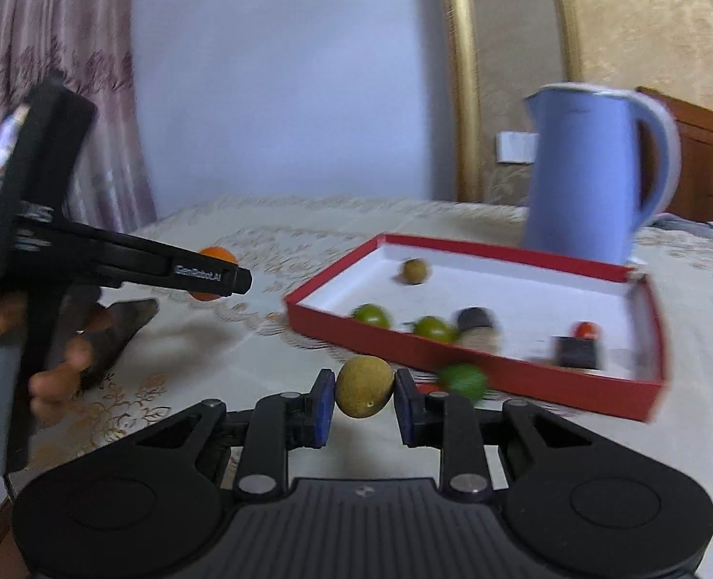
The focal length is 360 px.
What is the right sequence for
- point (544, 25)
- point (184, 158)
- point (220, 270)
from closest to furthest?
point (220, 270)
point (544, 25)
point (184, 158)

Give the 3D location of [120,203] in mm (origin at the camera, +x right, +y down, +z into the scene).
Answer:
(-965, -352, 1215)

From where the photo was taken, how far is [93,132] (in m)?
1.003

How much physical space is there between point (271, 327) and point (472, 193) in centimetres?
85.9

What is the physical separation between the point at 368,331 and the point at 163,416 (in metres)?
0.171

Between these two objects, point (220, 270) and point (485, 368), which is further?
point (485, 368)

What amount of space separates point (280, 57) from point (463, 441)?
1304 millimetres

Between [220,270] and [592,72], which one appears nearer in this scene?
[220,270]

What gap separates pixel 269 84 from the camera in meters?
1.083

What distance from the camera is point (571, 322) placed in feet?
0.951

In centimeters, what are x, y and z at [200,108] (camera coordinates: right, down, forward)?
(-60.0, -69.3, 115.9)

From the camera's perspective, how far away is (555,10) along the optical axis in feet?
2.308

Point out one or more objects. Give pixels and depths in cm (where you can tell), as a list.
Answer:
- brown fruit [414,270]: 37.6 cm
- cherry tomato [586,330]
- lime [463,380]: 21.3 cm
- small yellow-brown fruit [365,388]: 12.6 cm

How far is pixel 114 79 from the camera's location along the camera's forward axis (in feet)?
3.342

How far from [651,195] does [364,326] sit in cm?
39.4

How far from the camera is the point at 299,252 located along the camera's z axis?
519mm

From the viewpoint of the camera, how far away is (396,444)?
0.667 feet

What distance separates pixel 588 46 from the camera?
0.758m
